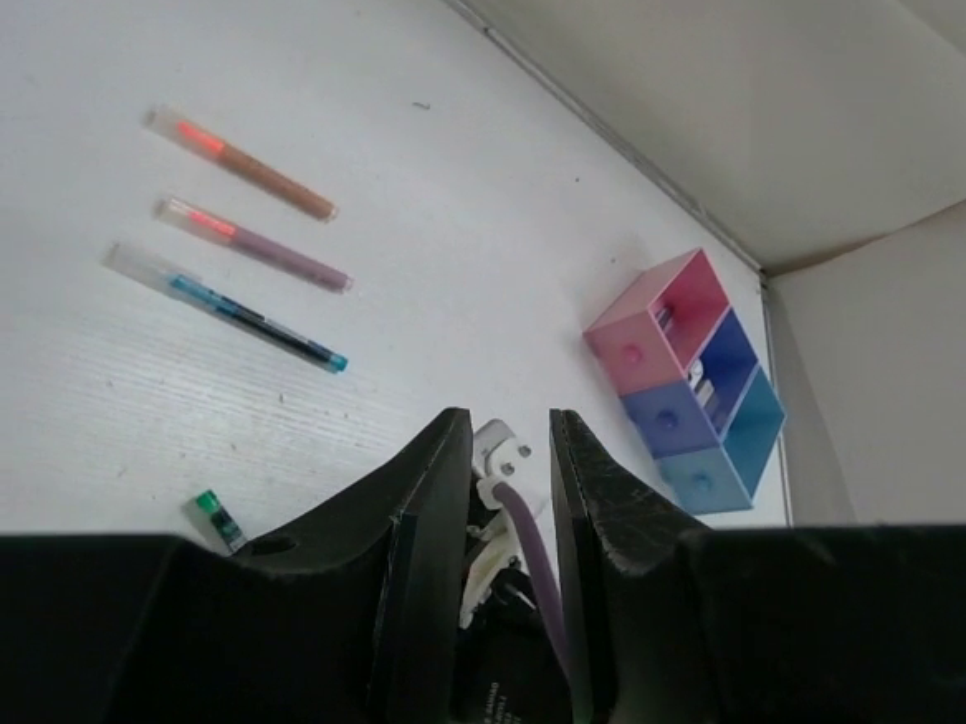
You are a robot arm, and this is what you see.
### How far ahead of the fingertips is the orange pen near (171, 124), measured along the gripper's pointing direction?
The approach depth from the fingertips to the orange pen near (171, 124) is about 10.2 inches.

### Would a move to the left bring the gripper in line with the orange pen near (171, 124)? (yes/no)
yes

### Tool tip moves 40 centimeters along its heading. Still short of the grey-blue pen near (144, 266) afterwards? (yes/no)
no

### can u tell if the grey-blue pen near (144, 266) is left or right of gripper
Compared with the jaws, the grey-blue pen near (144, 266) is off to the left.

